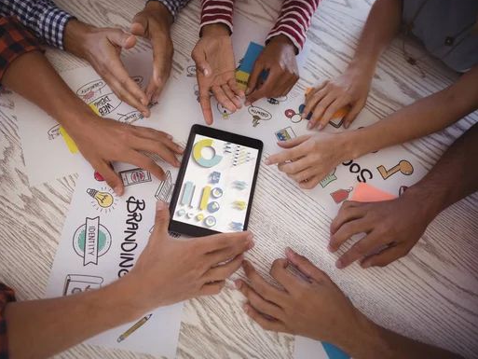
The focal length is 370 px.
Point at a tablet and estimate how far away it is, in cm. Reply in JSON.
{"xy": [214, 183], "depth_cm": 61.7}
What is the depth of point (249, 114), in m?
0.677
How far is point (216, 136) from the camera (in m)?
0.643
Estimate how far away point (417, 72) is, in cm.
72.7
